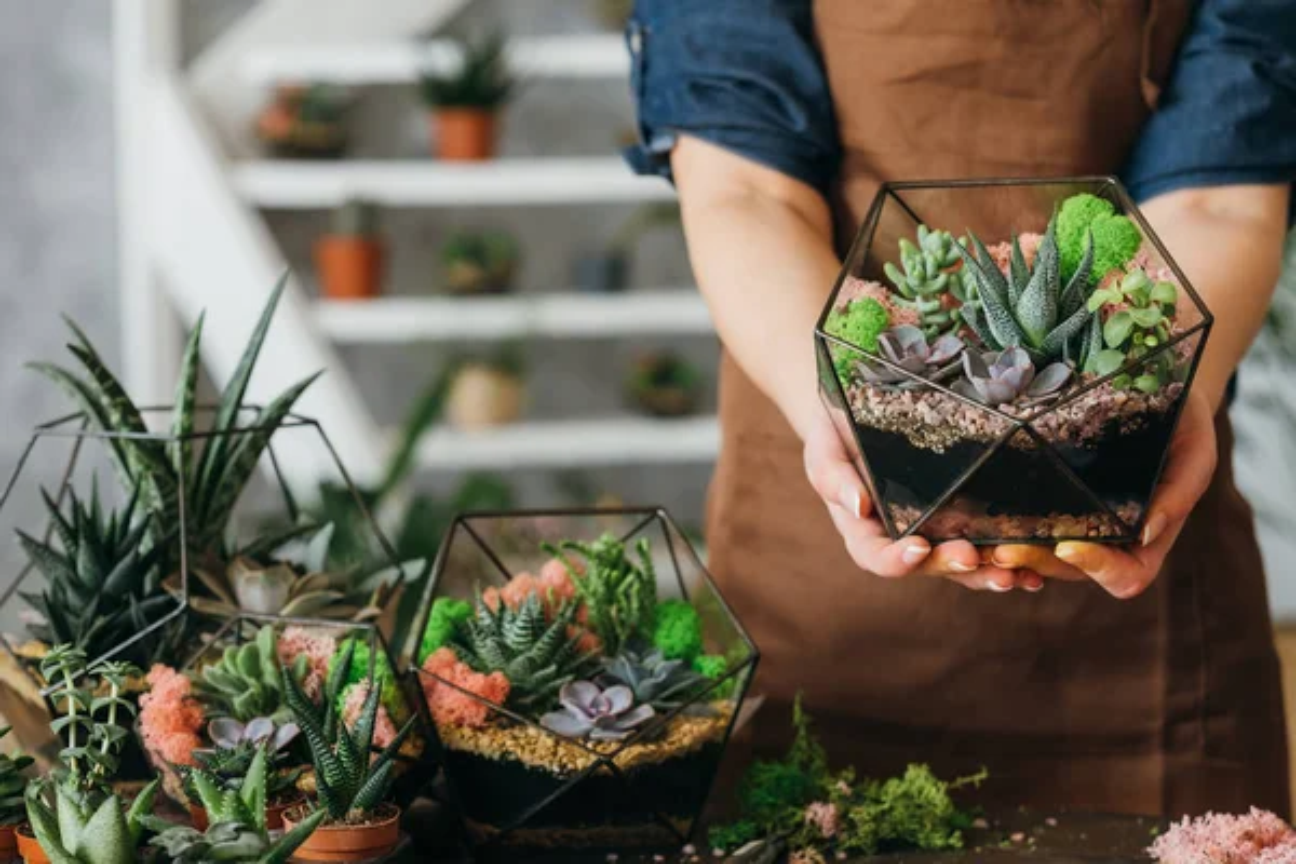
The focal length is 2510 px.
Operator: Verify: width of the hexagonal terrarium at (1009, 359) > 0.52 meters? Reply YES or NO.
Robot: NO
Operator: Verify: width of the spiky green plant at (180, 452) > 0.4 meters? Reply YES or NO.
Robot: NO
Operator: Verify: width of the metal terrarium frame at (1001, 417) > 0.3 meters? Reply YES or NO.
Robot: NO
Operator: Tell me how far into the scene the spiky green plant at (180, 452) sits, measured from the camera.
Robot: about 1.49 meters
Operator: how long is the moss ball at (1076, 227) actually, not in the image
Robot: about 0.05 meters
